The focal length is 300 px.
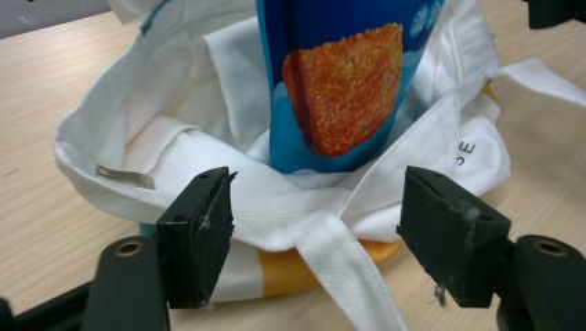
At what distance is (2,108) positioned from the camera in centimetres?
25.1

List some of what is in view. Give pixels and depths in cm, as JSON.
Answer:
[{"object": "white cloth tote bag", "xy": [172, 138], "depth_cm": 18.6}, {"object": "blue fish tofu snack bag", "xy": [339, 76], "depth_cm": 15.2}]

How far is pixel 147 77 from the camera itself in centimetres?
18.7

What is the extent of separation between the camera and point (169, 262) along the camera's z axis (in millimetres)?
69

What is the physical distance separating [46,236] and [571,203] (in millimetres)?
358

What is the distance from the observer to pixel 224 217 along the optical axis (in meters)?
0.09

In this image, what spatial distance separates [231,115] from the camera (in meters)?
0.20

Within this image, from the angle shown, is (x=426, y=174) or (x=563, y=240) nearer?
(x=426, y=174)

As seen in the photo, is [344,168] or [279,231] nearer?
[279,231]

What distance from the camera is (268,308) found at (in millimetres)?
164

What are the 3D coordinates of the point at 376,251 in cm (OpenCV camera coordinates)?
(4.6, 4.8, 16.6)

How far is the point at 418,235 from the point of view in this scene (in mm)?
89

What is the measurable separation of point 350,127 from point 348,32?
0.193 ft

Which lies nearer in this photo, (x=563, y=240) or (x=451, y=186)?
(x=451, y=186)

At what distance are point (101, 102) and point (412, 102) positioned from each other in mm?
213

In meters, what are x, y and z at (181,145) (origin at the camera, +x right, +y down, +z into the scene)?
(-0.069, -0.013, 0.185)

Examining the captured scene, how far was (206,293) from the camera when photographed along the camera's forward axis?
75mm

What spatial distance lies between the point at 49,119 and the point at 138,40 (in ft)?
0.47
